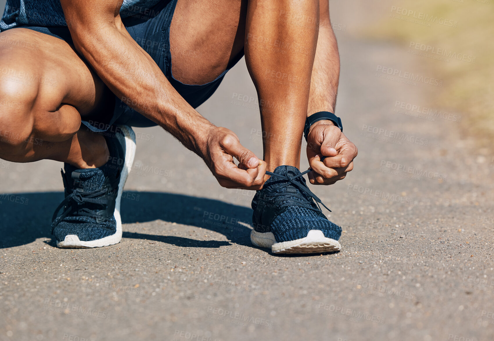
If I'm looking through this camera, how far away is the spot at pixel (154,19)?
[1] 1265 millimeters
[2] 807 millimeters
1
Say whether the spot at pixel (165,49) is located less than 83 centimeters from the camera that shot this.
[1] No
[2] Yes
1
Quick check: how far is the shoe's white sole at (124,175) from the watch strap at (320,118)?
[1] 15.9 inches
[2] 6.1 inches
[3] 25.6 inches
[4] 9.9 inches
1
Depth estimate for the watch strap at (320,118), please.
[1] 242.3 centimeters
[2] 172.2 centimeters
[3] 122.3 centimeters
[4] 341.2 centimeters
3
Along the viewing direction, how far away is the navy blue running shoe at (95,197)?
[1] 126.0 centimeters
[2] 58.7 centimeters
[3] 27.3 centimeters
1
